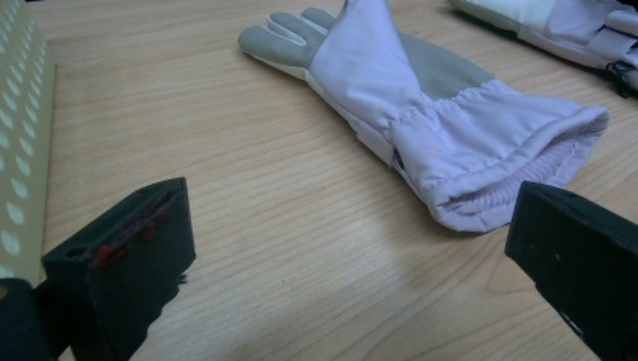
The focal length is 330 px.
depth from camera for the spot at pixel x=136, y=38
Approx. 11.6 in.
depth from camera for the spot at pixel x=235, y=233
Approx. 5.8 in.
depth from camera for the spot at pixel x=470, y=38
Approx. 12.1 in.
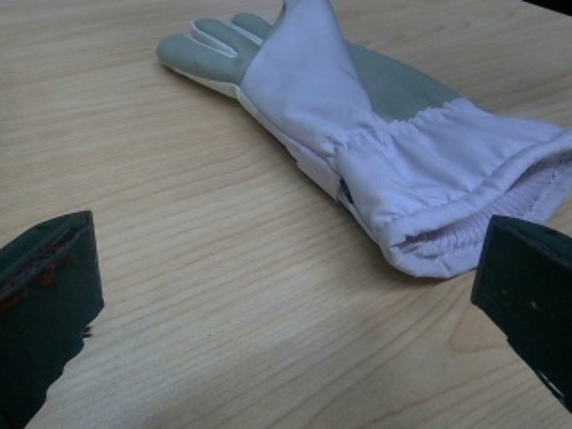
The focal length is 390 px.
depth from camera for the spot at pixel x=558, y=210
Approx. 7.5 in.
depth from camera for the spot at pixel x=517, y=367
Approx. 5.2 in.
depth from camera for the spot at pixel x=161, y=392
Approx. 4.5 in.
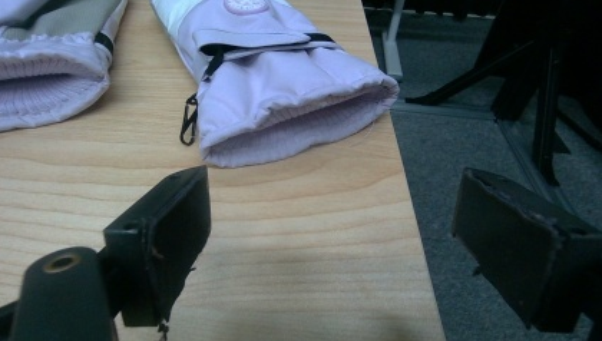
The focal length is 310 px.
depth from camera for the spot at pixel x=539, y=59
Approx. 40.0 in.
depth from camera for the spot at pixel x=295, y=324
Approx. 4.6 in.
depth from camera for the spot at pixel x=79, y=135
Approx. 7.2 in.
